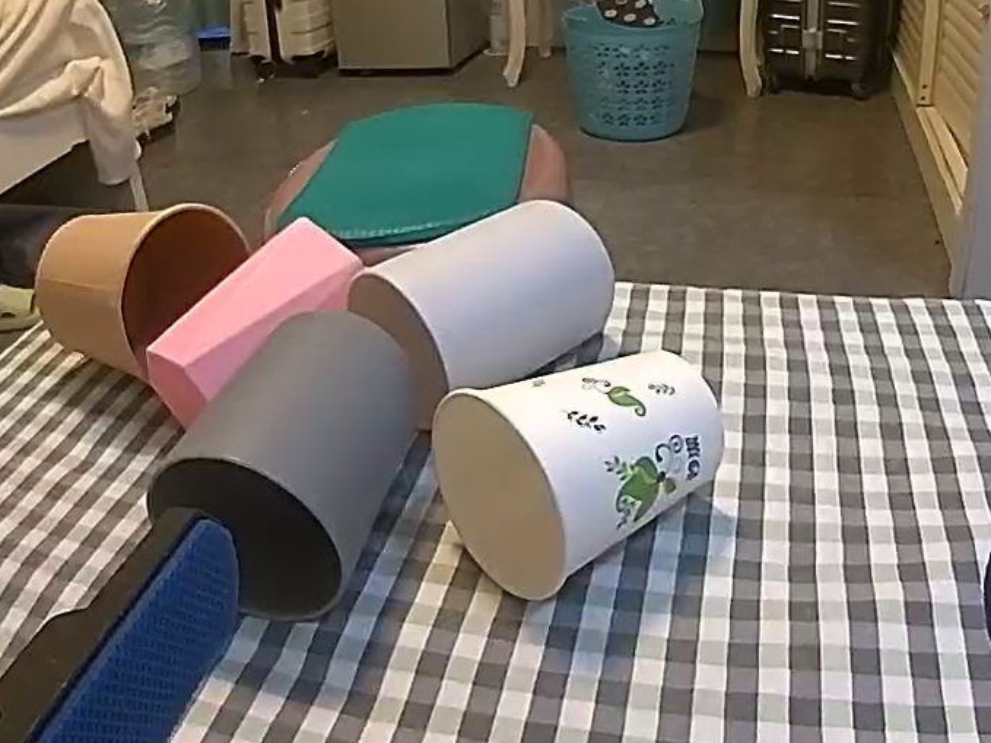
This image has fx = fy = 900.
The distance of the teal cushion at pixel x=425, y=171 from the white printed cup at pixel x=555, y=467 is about fifty-three centimetres.
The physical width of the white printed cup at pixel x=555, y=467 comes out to six centimetres.
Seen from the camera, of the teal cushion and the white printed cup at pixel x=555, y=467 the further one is the teal cushion.
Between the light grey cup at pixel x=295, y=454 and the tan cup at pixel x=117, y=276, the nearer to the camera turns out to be the light grey cup.
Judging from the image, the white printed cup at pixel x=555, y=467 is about nine centimetres long.
